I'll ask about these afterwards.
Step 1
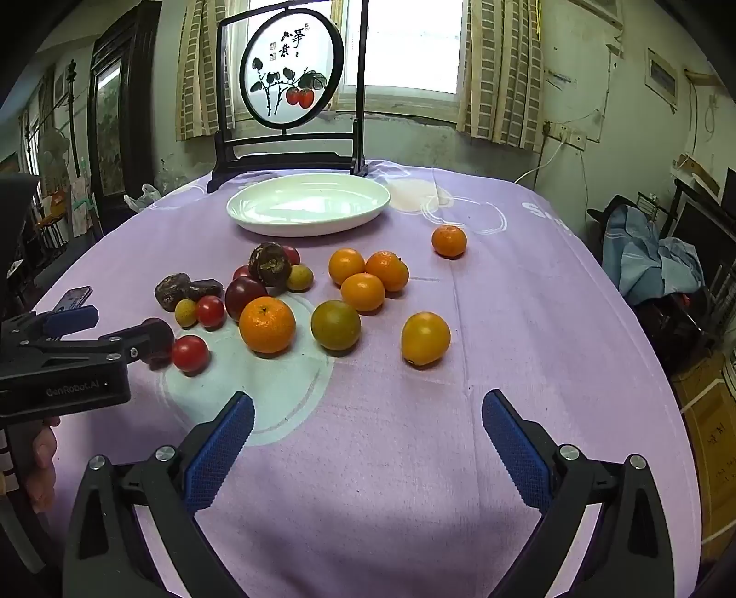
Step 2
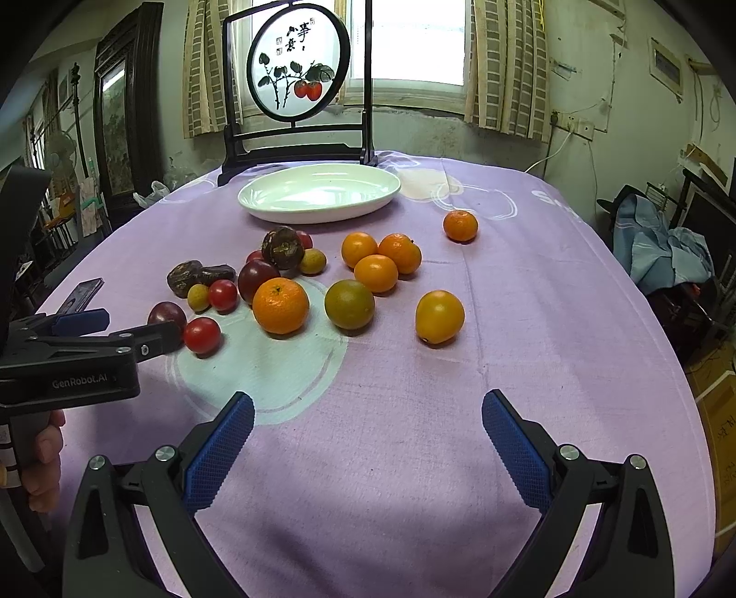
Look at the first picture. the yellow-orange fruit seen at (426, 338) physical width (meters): 0.04
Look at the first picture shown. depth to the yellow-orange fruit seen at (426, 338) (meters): 0.20
